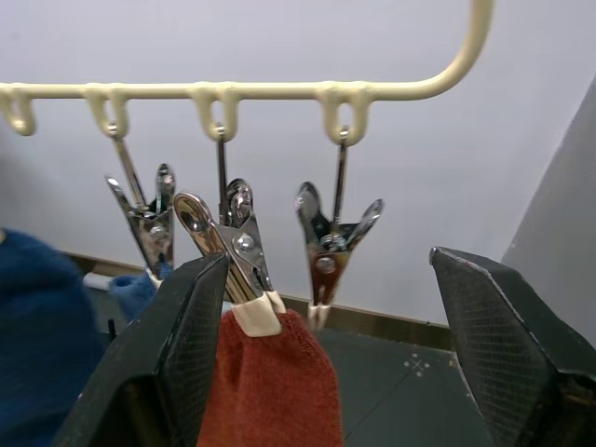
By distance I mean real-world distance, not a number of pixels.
1. How far is it from the point at (456,336) over to the point at (513,315)?
2.7 centimeters.
2. From where this photo was taken, how far away is the point at (541,227)?
73.3 centimeters.
3. How far into the scene is the point at (517,382), counting from the camera?
6.8 centimeters.
